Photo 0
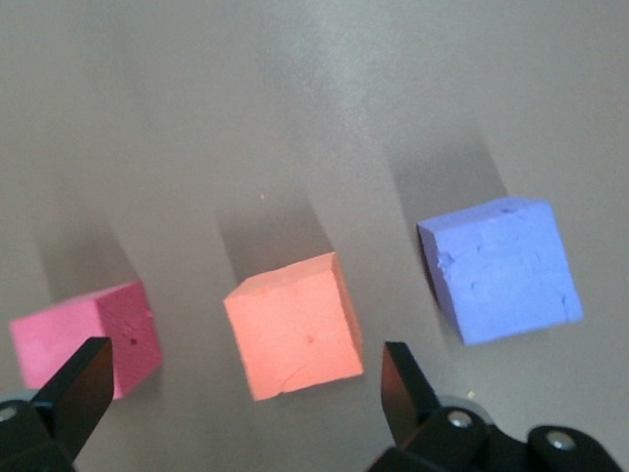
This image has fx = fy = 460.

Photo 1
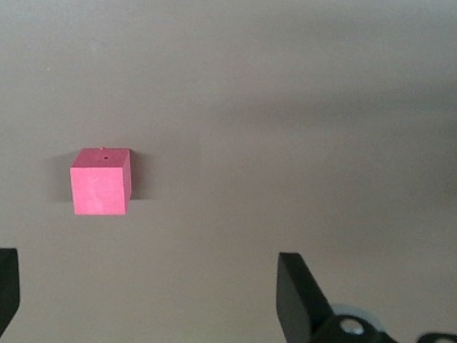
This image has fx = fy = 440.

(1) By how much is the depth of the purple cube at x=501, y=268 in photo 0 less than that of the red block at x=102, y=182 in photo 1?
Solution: 265 mm
